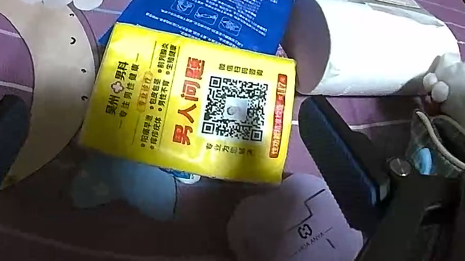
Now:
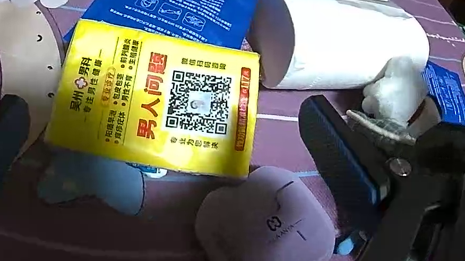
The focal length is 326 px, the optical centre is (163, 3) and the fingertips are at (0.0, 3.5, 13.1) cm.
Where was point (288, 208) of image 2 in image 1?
[319, 216]
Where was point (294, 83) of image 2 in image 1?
[328, 90]
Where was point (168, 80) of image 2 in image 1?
[205, 86]
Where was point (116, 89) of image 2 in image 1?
[153, 94]
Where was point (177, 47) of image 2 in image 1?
[214, 53]
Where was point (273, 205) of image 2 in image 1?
[304, 213]
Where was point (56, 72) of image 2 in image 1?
[89, 75]
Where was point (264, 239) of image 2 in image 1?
[294, 246]
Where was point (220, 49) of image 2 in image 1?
[256, 55]
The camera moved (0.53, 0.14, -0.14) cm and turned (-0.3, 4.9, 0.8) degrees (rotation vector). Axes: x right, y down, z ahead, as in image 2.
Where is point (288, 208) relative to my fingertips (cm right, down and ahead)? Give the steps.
Same point in image 1: (319, 216)
Lens distortion: too large to triangulate
Depth by eye ~ 12.5 cm
Right of the camera ~ 6.0 cm
Down from the camera ~ 9.8 cm
From the fingertips = (right, down, depth) - fingertips = (6.0, 9.8, 12.5) - (0.0, 3.5, 13.1) = (6.0, 6.3, -0.6) cm
Between the fingers? no
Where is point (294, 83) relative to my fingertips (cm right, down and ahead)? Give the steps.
Same point in image 1: (328, 90)
Lens distortion: too large to triangulate
Depth by eye ~ 19.3 cm
Right of the camera ~ 8.4 cm
Down from the camera ~ 5.2 cm
From the fingertips = (right, down, depth) - fingertips = (8.4, 5.2, 19.3) - (0.0, 3.5, 13.1) = (8.4, 1.7, 6.2) cm
Between the fingers? no
